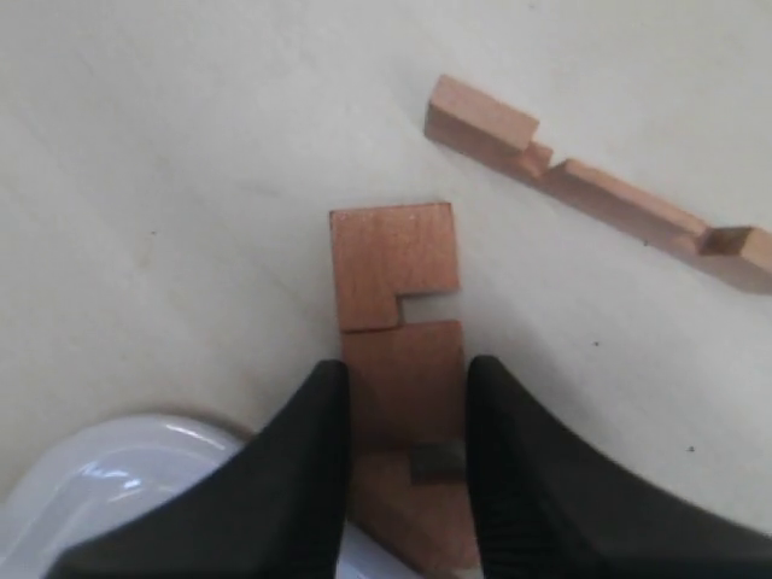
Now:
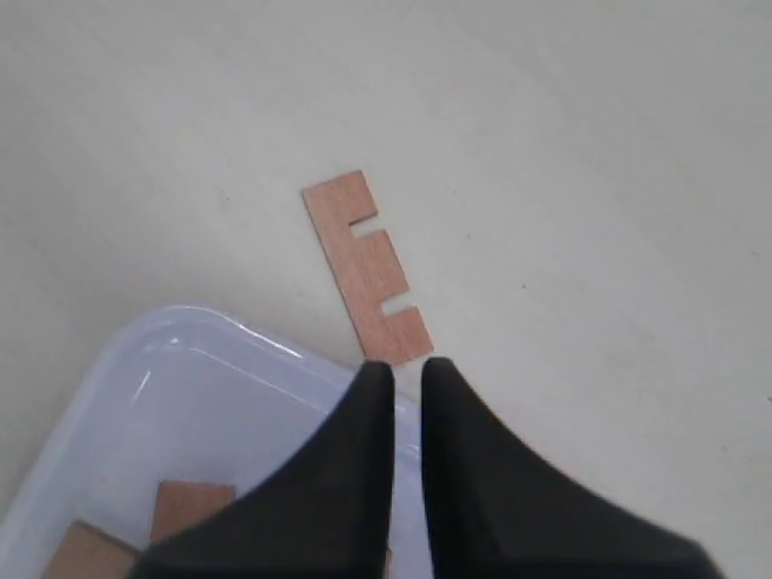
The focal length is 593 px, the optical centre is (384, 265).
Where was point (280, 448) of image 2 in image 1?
out of view
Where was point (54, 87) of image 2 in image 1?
out of view
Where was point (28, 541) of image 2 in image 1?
out of view
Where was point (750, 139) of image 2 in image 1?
out of view
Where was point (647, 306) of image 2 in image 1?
out of view
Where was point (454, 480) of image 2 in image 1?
on the gripper
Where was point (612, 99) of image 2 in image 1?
out of view
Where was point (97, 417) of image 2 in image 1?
out of view
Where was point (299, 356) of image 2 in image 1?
hidden
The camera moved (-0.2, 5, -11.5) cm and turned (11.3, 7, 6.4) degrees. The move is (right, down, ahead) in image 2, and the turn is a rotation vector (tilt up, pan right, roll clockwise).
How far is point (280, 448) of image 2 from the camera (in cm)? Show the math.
Same point in image 1: out of view, so can't triangulate
Estimated depth ~ 21.7 cm
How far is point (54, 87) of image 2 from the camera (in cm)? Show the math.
Same point in image 1: out of view, so can't triangulate
Estimated depth ~ 23.4 cm
